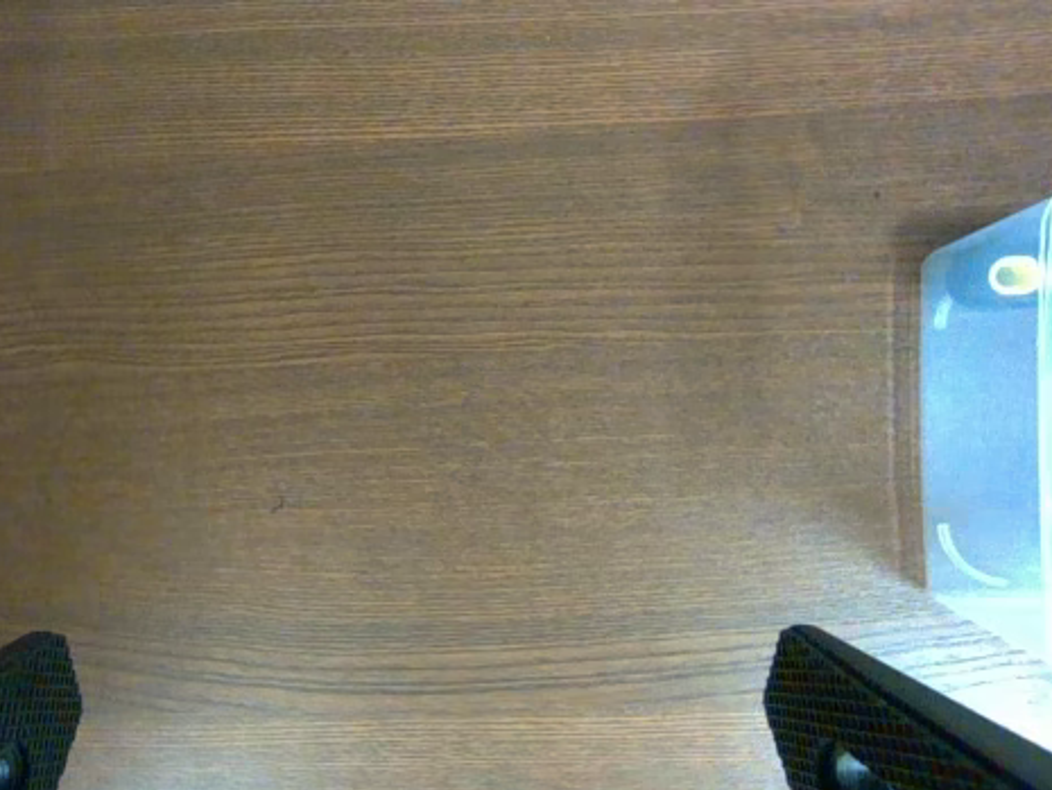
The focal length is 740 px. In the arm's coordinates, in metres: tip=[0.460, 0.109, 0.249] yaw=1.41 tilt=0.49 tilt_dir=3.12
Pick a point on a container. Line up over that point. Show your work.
Container: pixel (1037, 286)
Where the gripper would land: (467, 495)
Error right in the image: about 0.196 m
Error up in the image: about 0.082 m
Image right, in the arm's axes = (cos(yaw), sin(yaw)) = (cos(1.41), sin(1.41)) = (0.160, 0.987)
Image up, in the arm's axes = (-sin(yaw), cos(yaw)) = (-0.987, 0.160)
Move = error right * image right + error up * image up = 0.196 * (0.160, 0.987) + 0.082 * (-0.987, 0.160) = (-0.050, 0.207) m
New position = tip + move = (0.460, 0.109) + (-0.050, 0.207) = (0.410, 0.316) m
Length of the move = sqrt((-0.050)^2 + 0.207^2) = 0.213 m
Already lined up (within 0.02 m)? 0.213 >= 0.02, so no
